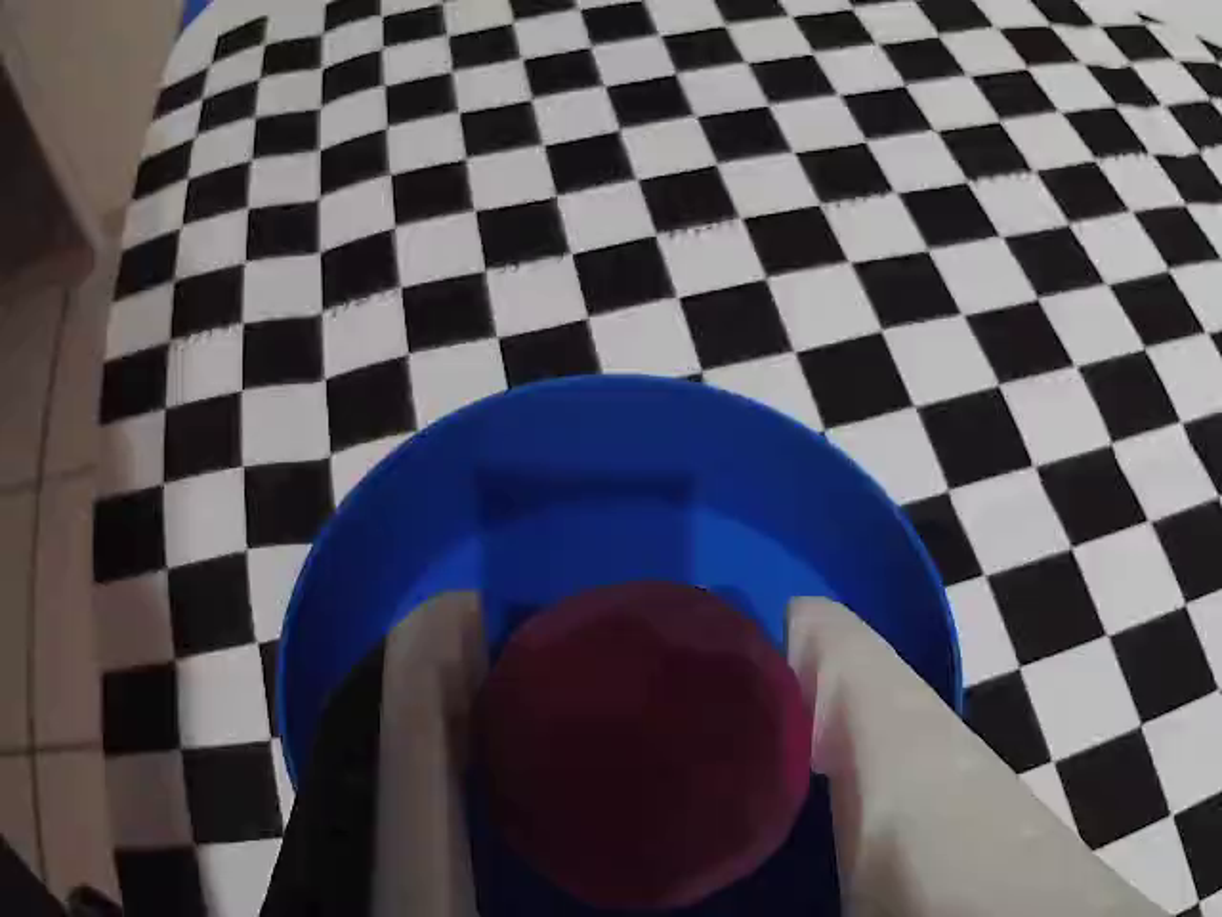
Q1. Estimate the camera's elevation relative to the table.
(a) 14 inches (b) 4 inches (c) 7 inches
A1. c

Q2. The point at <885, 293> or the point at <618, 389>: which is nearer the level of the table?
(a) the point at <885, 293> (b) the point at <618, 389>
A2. a

